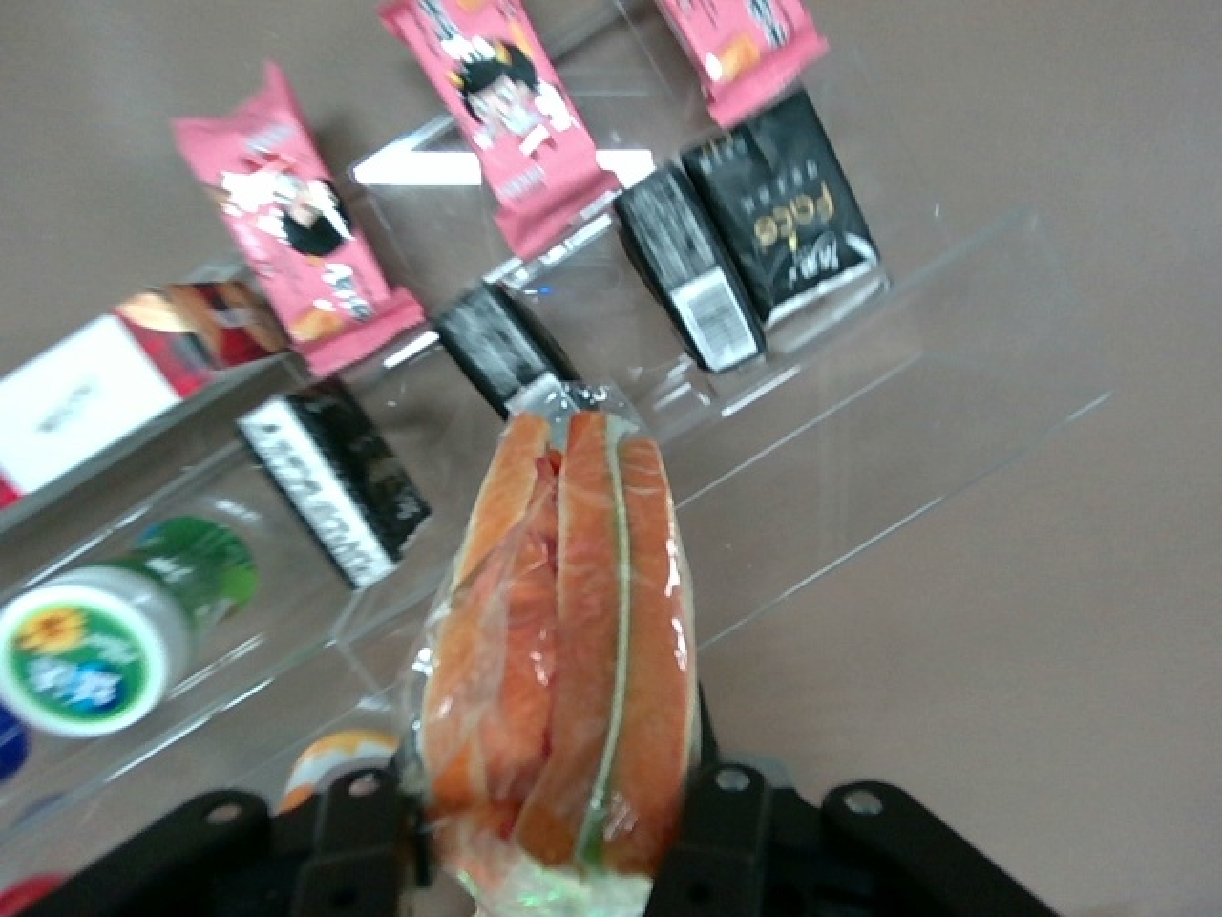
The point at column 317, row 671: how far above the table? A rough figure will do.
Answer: 17 millimetres
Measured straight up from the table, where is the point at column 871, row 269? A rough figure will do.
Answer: 115 millimetres
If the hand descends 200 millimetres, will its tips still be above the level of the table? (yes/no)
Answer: yes
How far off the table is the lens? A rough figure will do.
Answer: 401 millimetres
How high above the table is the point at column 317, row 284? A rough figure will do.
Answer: 65 millimetres
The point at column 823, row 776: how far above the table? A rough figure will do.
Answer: 0 millimetres
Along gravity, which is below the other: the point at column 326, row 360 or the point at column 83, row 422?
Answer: the point at column 326, row 360
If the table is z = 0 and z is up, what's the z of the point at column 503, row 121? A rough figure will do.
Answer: 67 millimetres
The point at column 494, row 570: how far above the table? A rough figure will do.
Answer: 256 millimetres
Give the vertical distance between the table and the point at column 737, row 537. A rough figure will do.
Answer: 0 millimetres
